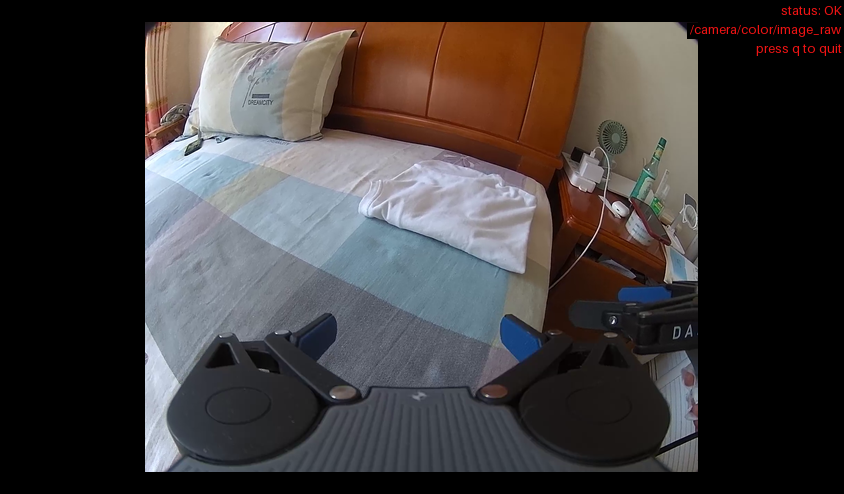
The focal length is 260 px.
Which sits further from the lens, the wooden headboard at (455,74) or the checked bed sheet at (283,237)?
the wooden headboard
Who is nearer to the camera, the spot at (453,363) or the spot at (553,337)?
the spot at (553,337)
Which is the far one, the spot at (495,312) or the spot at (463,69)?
the spot at (463,69)
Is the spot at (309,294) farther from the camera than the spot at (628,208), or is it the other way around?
the spot at (628,208)
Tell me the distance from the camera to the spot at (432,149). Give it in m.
0.635 meters
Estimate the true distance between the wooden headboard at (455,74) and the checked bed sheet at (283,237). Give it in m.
0.556 meters
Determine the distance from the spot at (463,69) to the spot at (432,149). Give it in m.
0.238 meters
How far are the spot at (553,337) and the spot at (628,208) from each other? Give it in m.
0.675 meters
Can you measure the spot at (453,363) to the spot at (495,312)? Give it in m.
0.088 meters
